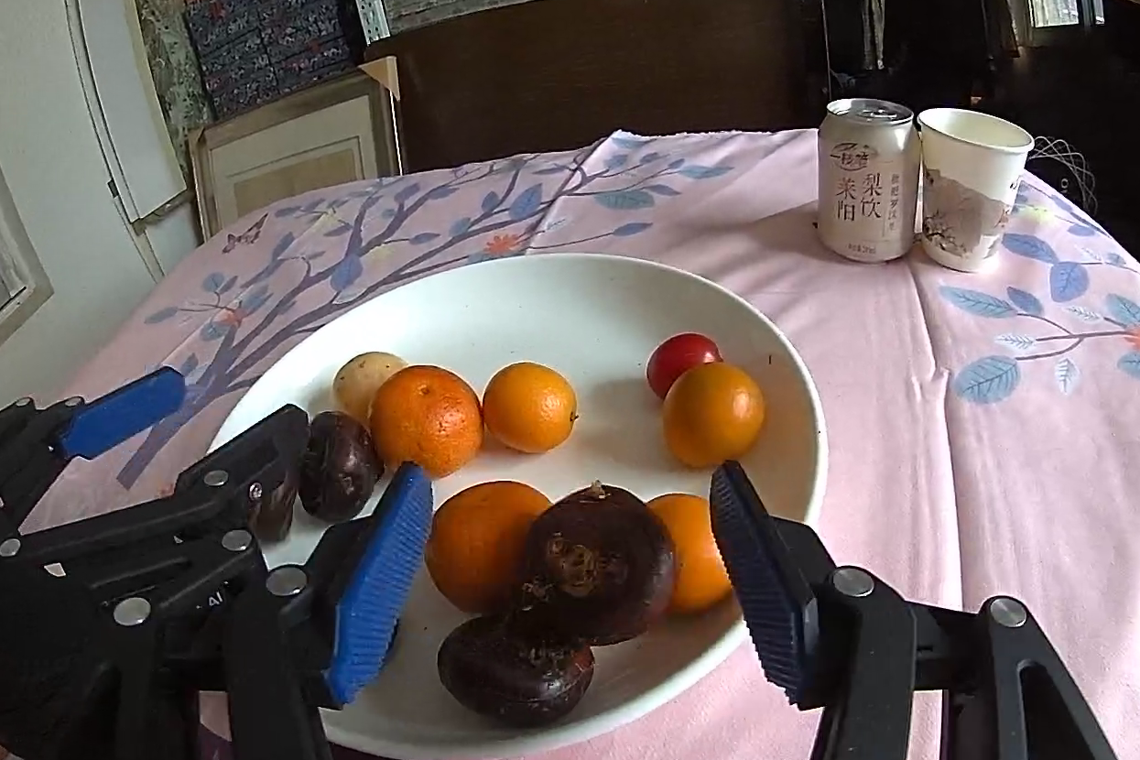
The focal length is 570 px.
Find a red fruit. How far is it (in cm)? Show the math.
Location: (678, 351)
Edge pixels: (647, 381), (710, 339)
Size in the image = √((710 − 647)² + (381 − 339)²) = 76 px
Real size ≈ 3.1 cm
Distance = focal length × real size ÷ size in the image = 570 × 3.1 ÷ 76 = 23.2 cm
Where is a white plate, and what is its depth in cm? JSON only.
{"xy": [592, 318], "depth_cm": 28.8}
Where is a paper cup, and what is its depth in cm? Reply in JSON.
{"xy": [973, 157], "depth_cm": 23.4}
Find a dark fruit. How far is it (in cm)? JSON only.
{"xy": [597, 553], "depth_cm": 12.7}
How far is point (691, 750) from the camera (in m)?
0.127
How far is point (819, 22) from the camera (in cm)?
85.3
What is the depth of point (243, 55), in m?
1.167
